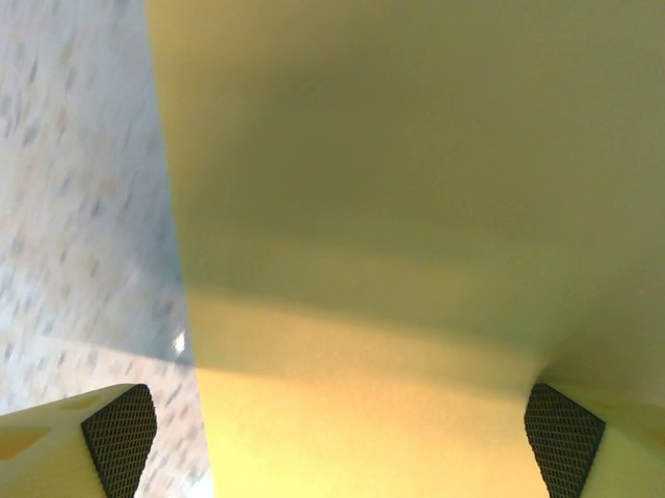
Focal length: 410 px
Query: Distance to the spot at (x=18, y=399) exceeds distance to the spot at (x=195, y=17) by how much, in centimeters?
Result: 4 centimeters
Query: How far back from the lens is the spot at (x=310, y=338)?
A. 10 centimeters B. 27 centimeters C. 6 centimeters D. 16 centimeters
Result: A.
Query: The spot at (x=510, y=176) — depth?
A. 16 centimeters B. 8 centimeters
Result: B.
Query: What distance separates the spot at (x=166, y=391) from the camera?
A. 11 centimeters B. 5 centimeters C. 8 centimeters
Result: A.
